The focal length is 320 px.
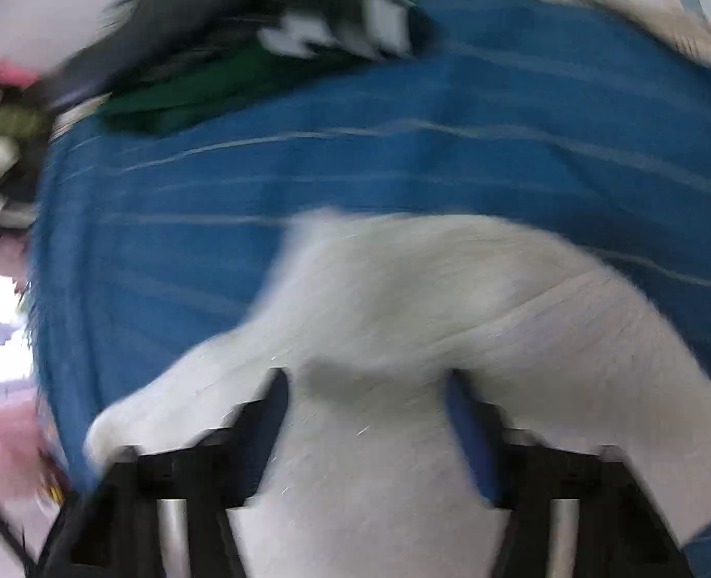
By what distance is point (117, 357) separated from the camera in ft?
0.702

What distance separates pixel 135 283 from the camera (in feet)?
0.662

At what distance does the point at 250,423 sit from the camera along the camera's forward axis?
0.285 feet

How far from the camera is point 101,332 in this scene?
0.228 m

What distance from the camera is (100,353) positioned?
0.753ft

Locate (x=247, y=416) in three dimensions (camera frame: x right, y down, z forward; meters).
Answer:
(-0.034, 0.039, 0.090)

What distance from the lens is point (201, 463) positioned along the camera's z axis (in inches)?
2.54

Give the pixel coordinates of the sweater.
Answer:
(422,355)

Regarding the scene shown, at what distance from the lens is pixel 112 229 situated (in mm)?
225

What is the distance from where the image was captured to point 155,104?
0.176 m
